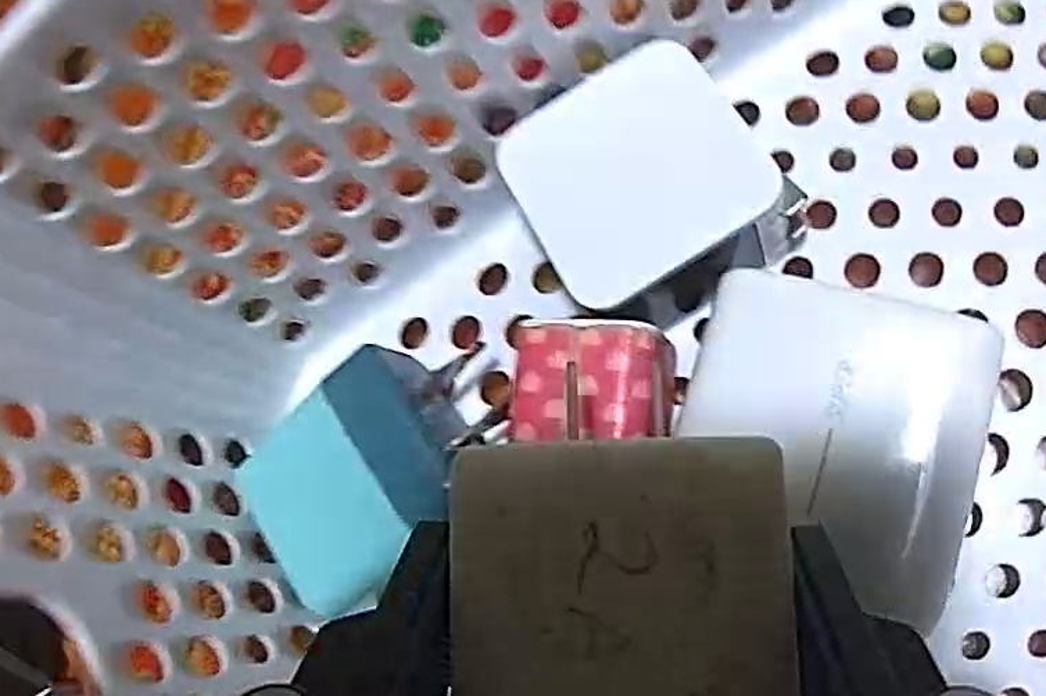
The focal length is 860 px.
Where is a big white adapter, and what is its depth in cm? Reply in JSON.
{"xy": [864, 411], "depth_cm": 14.0}
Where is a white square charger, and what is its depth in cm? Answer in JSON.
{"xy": [636, 175], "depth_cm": 16.2}
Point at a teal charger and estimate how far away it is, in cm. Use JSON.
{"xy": [344, 487], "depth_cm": 16.3}
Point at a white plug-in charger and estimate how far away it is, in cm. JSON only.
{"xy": [622, 625], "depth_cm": 10.3}
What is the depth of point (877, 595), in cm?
13.2
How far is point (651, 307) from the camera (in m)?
0.168
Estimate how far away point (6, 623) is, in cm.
10.0
